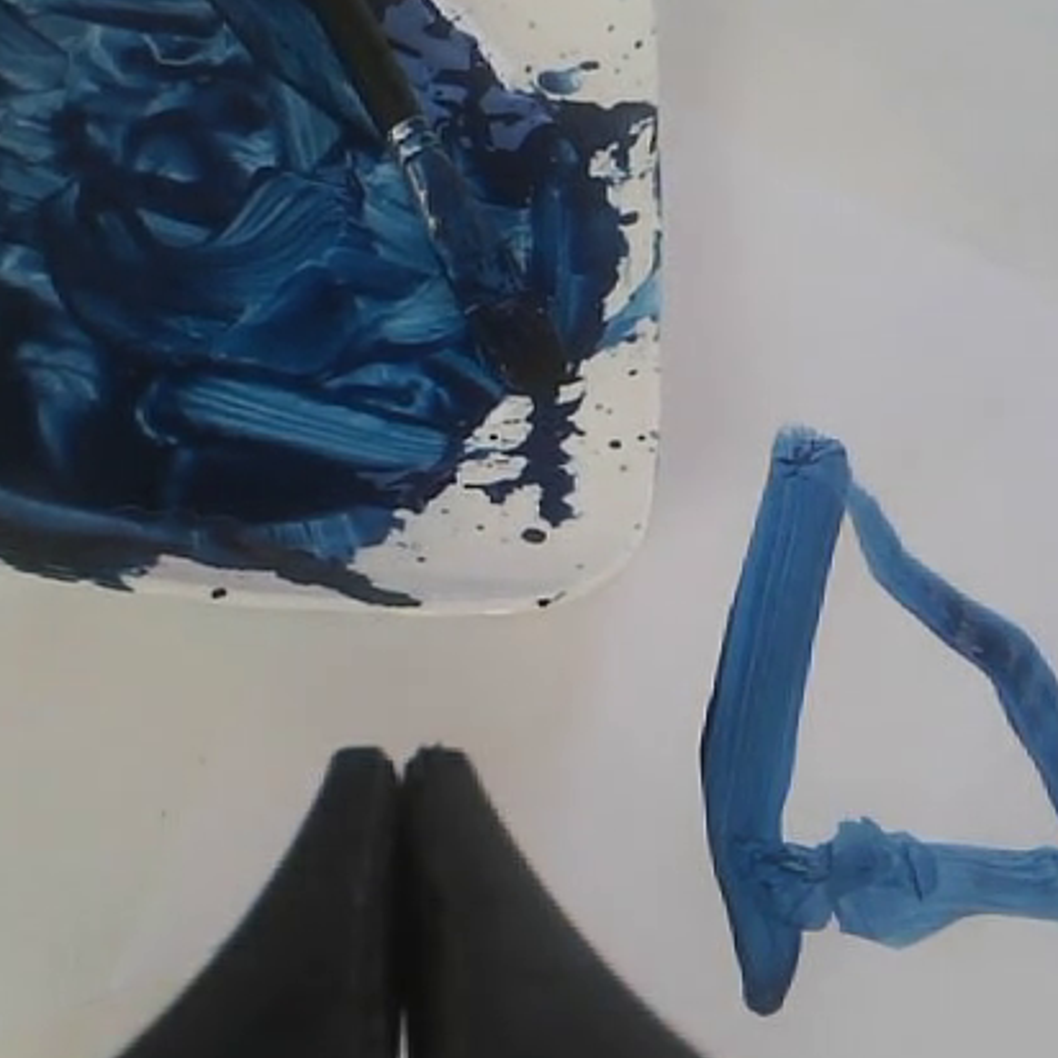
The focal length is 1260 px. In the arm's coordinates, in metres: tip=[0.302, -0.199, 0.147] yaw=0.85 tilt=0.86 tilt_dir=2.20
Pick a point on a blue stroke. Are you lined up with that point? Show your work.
Blue stroke: at (892, 884)
Going straight down, the gripper lands at: (216, 999)
Gap right in the image ≈ 0.148 m
Gap up in the image ≈ 0.028 m
Image right, in the arm's axes = (cos(yaw), sin(yaw)) = (cos(0.85), sin(0.85)) = (0.660, 0.751)
Image up, in the arm's axes = (-sin(yaw), cos(yaw)) = (-0.751, 0.660)
Move = gap right * image right + gap up * image up = 0.148 * (0.660, 0.751) + 0.028 * (-0.751, 0.660) = (0.077, 0.130) m
Goal = tip + move = (0.302, -0.199) + (0.077, 0.130) = (0.379, -0.069) m
Length of the move = sqrt(0.077^2 + 0.130^2) = 0.151 m
Lined up (within 0.02 m)? 0.151 >= 0.02, so no
